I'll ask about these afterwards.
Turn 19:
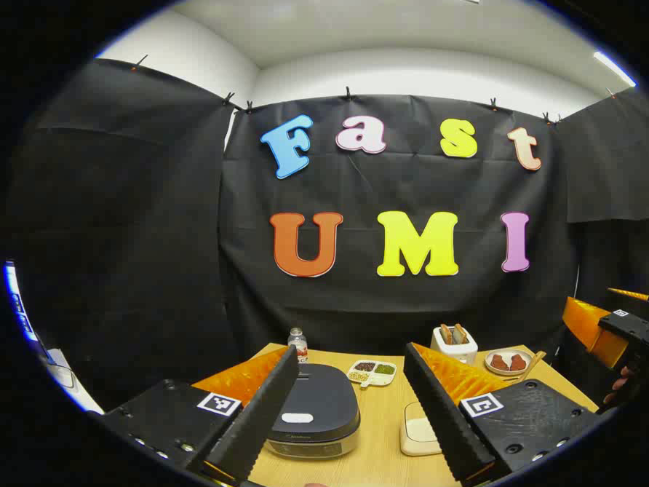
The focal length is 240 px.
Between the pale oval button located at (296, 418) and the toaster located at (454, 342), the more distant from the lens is the toaster.
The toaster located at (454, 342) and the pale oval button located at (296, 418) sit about 514 millimetres from each other.
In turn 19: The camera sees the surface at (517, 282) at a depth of 709 millimetres.
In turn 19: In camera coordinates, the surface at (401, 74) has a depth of 947 millimetres.
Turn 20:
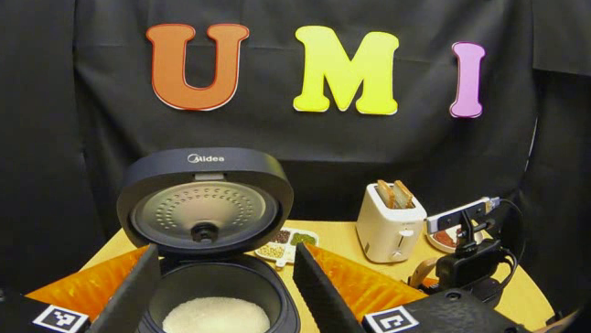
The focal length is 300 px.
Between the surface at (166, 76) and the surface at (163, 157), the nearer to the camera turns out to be the surface at (163, 157).
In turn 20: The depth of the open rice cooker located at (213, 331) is 379 millimetres.
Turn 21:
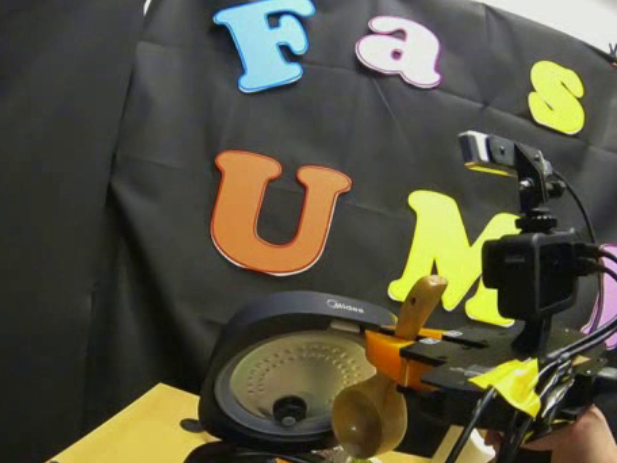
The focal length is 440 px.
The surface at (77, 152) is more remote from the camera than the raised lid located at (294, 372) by 397 millimetres.
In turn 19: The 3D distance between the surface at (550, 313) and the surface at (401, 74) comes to 1614 millimetres.
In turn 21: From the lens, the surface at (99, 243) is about 935 millimetres away.
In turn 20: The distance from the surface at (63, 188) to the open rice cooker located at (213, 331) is 706 millimetres.
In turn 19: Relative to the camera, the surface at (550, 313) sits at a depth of 590 millimetres.
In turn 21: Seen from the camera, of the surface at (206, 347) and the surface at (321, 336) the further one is the surface at (206, 347).
